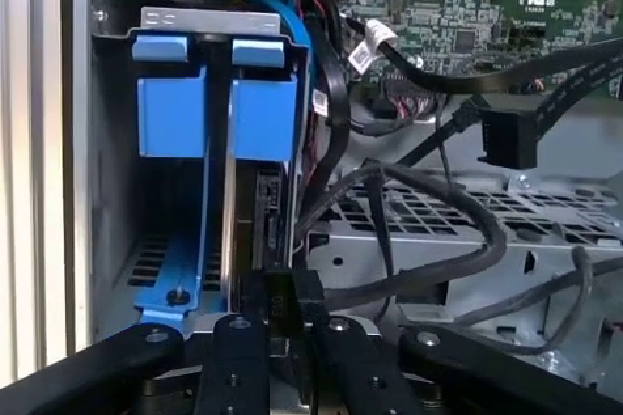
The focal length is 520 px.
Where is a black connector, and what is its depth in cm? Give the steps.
Position in the image: (511, 131)
Edges: (508, 167), (509, 110)
Span in the image = √((509 - 508)² + (167 - 110)²) = 57 px
True span ≈ 1.4 cm
Distance from the camera = focal length · true span / span in the image = 520 · 1.4 / 57 = 12.8 cm
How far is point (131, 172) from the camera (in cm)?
23.6
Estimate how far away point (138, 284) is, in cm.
22.6
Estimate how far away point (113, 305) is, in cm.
20.7
